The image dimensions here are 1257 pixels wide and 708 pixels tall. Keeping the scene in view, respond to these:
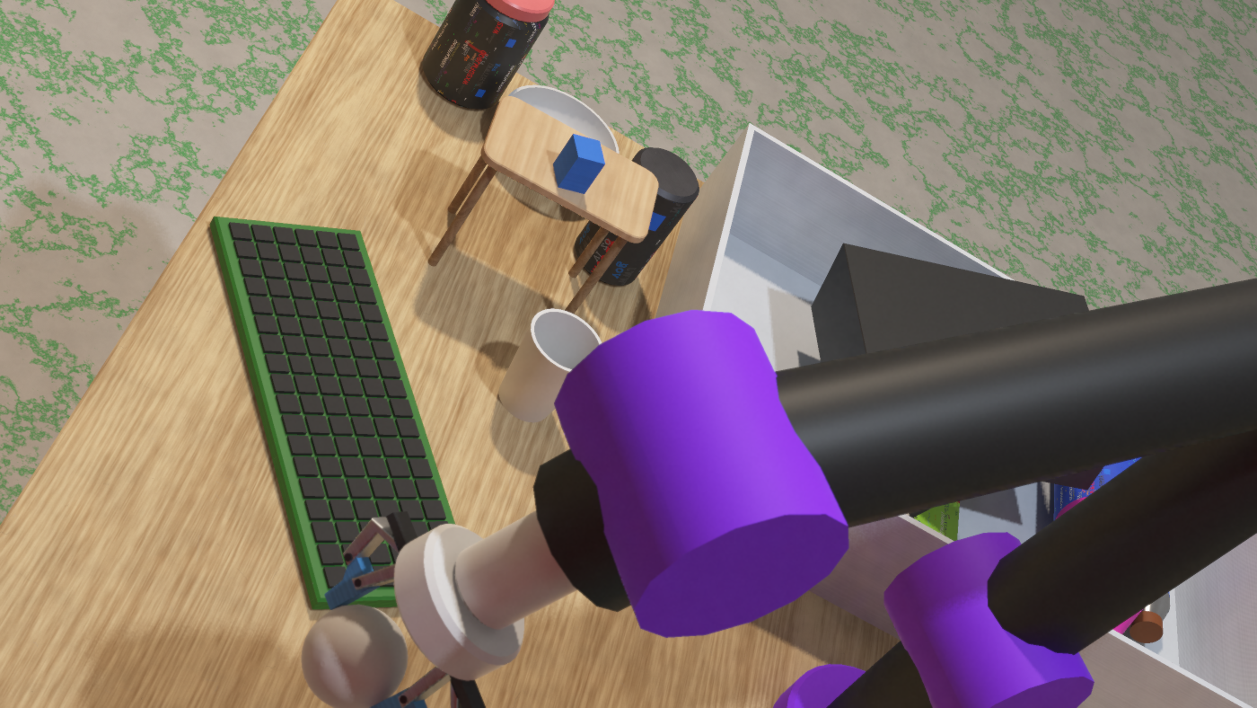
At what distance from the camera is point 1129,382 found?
0.954 metres

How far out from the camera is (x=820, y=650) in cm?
150.1

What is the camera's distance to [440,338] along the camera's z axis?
1512 mm

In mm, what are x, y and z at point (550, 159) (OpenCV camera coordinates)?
(-65, -161, 1514)

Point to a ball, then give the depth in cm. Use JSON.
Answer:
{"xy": [354, 657], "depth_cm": 95.4}

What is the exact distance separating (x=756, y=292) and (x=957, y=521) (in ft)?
0.992

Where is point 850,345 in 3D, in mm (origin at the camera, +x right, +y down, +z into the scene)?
(195, -7, 1603)

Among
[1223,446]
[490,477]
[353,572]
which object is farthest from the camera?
[490,477]

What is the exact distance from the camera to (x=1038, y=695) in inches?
49.59

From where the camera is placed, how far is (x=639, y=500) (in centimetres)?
84.2

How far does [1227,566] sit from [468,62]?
86.1 cm

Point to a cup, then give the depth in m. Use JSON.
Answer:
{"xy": [534, 366], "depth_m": 1.452}

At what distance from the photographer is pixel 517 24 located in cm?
165.6

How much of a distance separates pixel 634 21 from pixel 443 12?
450mm

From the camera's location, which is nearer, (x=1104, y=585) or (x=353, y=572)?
(x=353, y=572)

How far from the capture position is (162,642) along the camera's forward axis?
47.20 inches

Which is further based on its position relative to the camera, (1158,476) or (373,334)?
(373,334)

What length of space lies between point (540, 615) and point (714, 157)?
2056mm

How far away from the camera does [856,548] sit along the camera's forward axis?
1.498 m
